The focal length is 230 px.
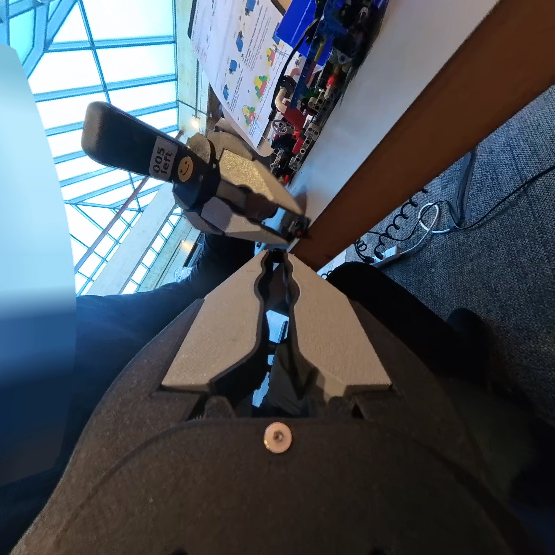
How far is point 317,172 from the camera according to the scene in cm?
20.5

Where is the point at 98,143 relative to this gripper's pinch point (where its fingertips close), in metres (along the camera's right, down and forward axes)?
(-0.137, -0.089, 0.026)

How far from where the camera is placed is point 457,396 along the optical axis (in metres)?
0.259

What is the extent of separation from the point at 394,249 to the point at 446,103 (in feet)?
3.801

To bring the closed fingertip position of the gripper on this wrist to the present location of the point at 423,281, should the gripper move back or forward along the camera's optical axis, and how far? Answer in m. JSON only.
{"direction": "forward", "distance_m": 0.794}

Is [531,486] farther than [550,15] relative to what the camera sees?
Yes

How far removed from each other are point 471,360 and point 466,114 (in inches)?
22.58

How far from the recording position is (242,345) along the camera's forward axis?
7.5cm

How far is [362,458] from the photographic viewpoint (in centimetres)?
4.7

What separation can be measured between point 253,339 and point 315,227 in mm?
98

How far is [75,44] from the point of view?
4181 millimetres

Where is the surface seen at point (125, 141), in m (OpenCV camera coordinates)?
(-0.127, -0.113, 0.194)

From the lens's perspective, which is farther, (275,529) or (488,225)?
(488,225)

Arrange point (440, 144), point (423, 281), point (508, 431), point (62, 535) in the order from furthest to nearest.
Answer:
point (423, 281)
point (508, 431)
point (440, 144)
point (62, 535)

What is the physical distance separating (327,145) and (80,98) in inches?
267.79

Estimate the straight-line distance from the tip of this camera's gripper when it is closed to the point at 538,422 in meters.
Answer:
0.293

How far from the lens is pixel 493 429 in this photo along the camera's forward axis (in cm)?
21.6

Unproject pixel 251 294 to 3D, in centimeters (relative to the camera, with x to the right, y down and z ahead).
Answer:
(-1.1, 0.7, 9.8)

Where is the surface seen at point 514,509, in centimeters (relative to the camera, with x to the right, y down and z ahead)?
(16.8, 16.5, 16.5)

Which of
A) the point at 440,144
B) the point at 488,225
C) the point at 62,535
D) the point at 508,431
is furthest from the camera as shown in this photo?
the point at 488,225

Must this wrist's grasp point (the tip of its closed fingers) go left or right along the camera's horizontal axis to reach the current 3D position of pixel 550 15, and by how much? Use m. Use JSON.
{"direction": "right", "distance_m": 0.071}

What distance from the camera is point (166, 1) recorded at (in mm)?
4787

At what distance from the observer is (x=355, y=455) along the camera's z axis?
4.7 cm

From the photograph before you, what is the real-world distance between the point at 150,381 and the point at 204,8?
3.293 feet

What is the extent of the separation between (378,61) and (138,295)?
0.445 meters

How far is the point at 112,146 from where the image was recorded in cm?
18.8

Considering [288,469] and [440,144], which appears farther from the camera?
[440,144]
